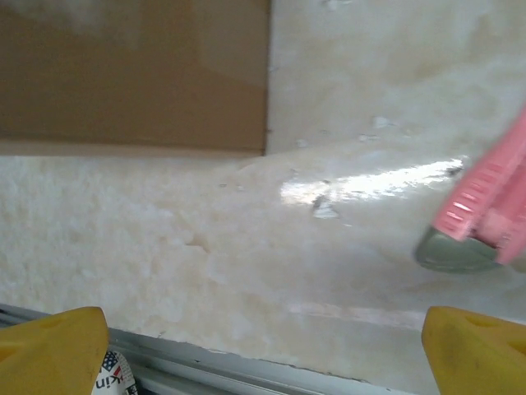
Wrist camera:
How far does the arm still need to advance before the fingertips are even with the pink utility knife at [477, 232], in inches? 2.0 inches
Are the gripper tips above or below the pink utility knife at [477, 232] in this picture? below
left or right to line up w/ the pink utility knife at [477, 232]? right
